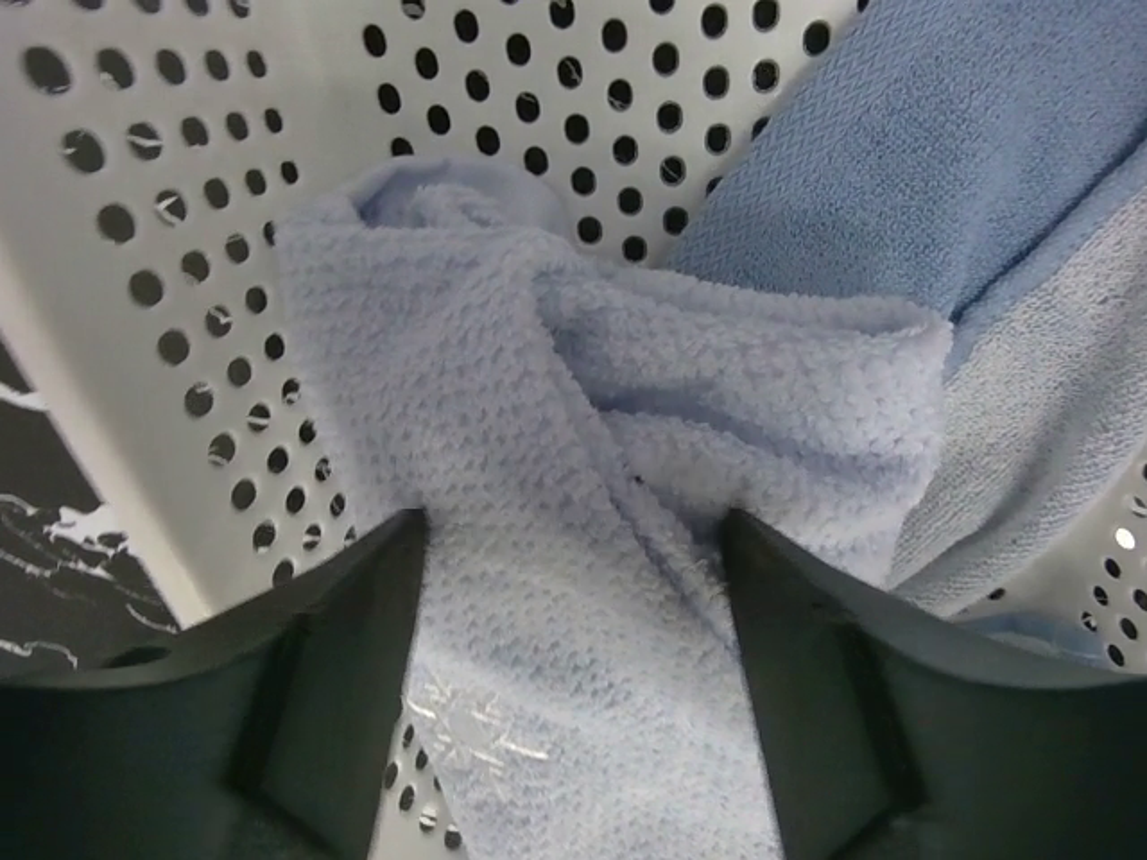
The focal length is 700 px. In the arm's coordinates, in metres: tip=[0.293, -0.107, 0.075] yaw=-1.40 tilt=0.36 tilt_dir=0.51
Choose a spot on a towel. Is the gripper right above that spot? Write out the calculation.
Towel: pixel (576, 411)
Going straight down, the gripper lands at: (572, 529)
Gap right in the picture ≈ 0.001 m
Gap up in the picture ≈ 0.029 m
Picture right, in the arm's axes = (cos(yaw), sin(yaw)) = (cos(-1.40), sin(-1.40)) = (0.170, -0.985)
Picture up, in the arm's axes = (-sin(yaw), cos(yaw)) = (0.985, 0.170)
Move = gap right * picture right + gap up * picture up = 0.001 * (0.170, -0.985) + 0.029 * (0.985, 0.170) = (0.029, 0.004) m
Goal = tip + move = (0.293, -0.107) + (0.029, 0.004) = (0.322, -0.103) m
Length of the move = sqrt(0.029^2 + 0.004^2) = 0.029 m
Lined up (within 0.02 m)? 0.029 >= 0.02, so no
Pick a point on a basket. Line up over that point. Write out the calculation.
Basket: pixel (169, 124)
Going straight down, the gripper lands at: (572, 529)
Gap right in the picture ≈ -0.077 m
Gap up in the picture ≈ 0.078 m
Picture right, in the arm's axes = (cos(yaw), sin(yaw)) = (cos(-1.40), sin(-1.40)) = (0.170, -0.985)
Picture up, in the arm's axes = (-sin(yaw), cos(yaw)) = (0.985, 0.170)
Move = gap right * picture right + gap up * picture up = -0.077 * (0.170, -0.985) + 0.078 * (0.985, 0.170) = (0.064, 0.089) m
Goal = tip + move = (0.293, -0.107) + (0.064, 0.089) = (0.357, -0.018) m
Length of the move = sqrt(0.064^2 + 0.089^2) = 0.110 m
Lined up before the move (within 0.02 m)? 0.110 >= 0.02, so no
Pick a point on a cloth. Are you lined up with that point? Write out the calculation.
Cloth: pixel (954, 129)
Going straight down, the gripper lands at: (572, 529)
Gap right in the picture ≈ 0.077 m
Gap up in the picture ≈ 0.073 m
Picture right, in the arm's axes = (cos(yaw), sin(yaw)) = (cos(-1.40), sin(-1.40)) = (0.170, -0.985)
Picture up, in the arm's axes = (-sin(yaw), cos(yaw)) = (0.985, 0.170)
Move = gap right * picture right + gap up * picture up = 0.077 * (0.170, -0.985) + 0.073 * (0.985, 0.170) = (0.085, -0.063) m
Goal = tip + move = (0.293, -0.107) + (0.085, -0.063) = (0.378, -0.170) m
Length of the move = sqrt(0.085^2 + (-0.063)^2) = 0.106 m
Lined up (within 0.02 m)? 0.106 >= 0.02, so no
